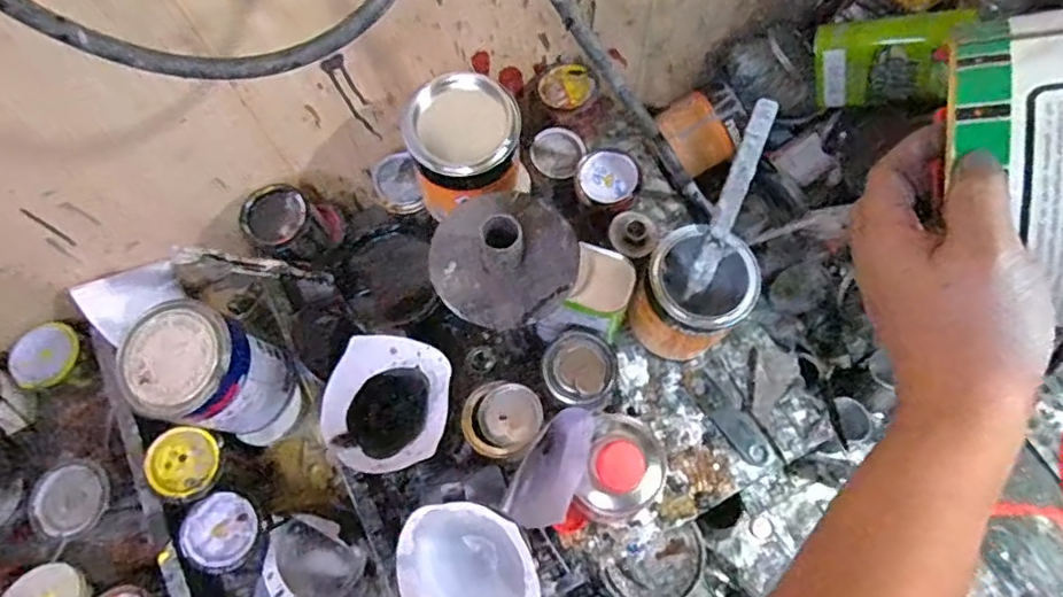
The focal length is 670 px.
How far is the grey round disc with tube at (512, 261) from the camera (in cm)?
49.4
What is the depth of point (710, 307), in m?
0.68
